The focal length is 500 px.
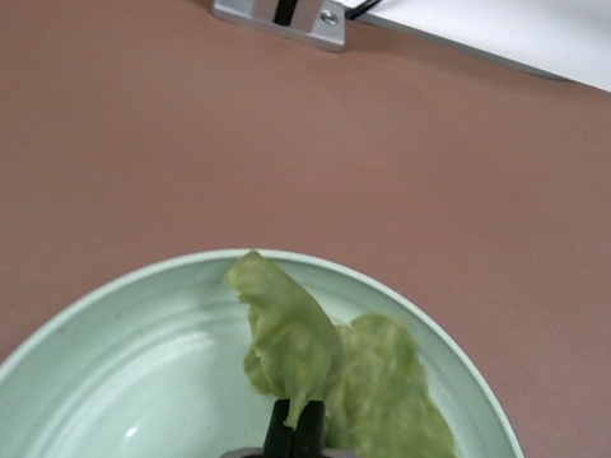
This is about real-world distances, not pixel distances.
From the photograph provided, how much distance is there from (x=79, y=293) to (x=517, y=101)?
319 millimetres

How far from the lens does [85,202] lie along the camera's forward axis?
0.214m

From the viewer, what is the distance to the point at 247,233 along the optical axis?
231 millimetres

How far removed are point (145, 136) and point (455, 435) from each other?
0.642ft

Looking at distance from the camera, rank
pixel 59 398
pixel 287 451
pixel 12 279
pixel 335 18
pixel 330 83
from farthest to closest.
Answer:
pixel 335 18 → pixel 330 83 → pixel 12 279 → pixel 59 398 → pixel 287 451

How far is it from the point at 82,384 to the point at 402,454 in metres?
0.114

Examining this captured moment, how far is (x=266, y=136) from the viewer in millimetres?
266

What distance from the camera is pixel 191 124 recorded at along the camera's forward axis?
25.5cm

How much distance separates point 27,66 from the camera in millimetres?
243

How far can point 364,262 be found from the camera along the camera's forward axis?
9.58 inches

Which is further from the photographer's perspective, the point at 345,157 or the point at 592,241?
the point at 592,241

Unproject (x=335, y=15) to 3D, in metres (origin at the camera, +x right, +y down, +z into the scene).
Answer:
(0.020, -0.138, 0.328)

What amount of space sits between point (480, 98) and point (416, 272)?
0.539ft

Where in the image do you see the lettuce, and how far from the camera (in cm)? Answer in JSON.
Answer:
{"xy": [346, 374], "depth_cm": 17.9}

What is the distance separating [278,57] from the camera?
11.87 inches

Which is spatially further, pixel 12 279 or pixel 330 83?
pixel 330 83

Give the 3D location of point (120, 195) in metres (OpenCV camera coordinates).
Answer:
(-0.081, -0.015, 0.221)

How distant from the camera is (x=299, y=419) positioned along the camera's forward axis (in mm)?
145
